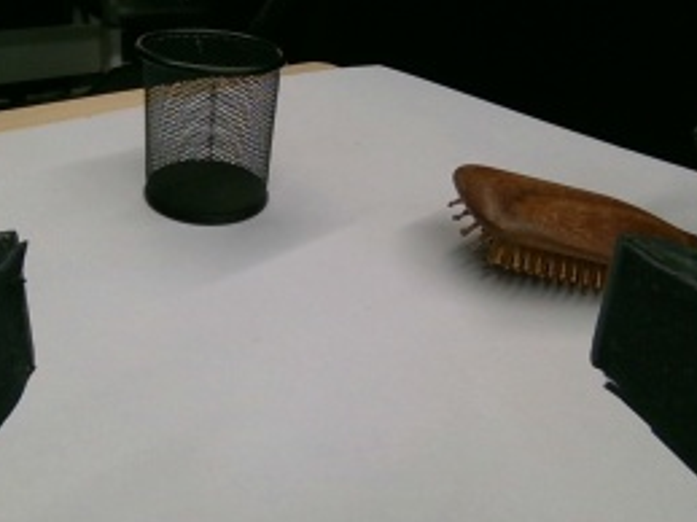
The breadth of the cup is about 75 mm.
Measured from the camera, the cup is 333 mm away.
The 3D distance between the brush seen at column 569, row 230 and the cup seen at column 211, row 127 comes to 204 mm.
